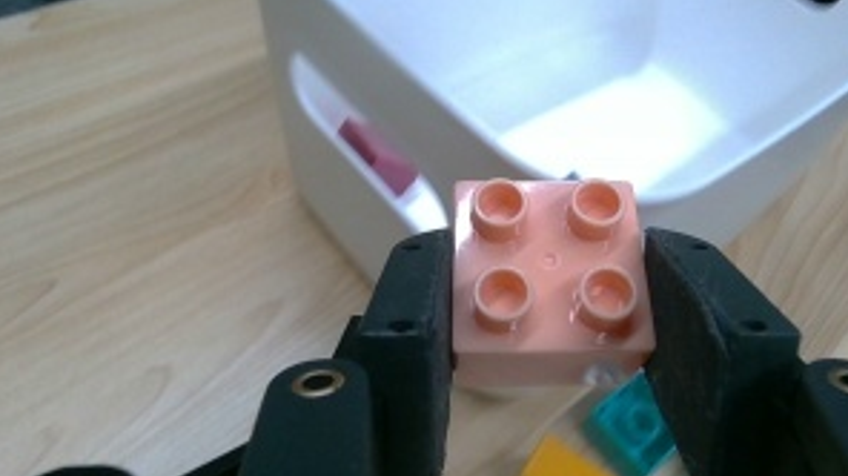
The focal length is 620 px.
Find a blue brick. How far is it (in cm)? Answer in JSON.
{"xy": [628, 434], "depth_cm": 24.4}
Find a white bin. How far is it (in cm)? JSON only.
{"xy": [557, 38], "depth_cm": 38.4}
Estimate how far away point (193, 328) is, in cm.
25.8
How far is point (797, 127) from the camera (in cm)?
16.3
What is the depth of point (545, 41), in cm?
38.0
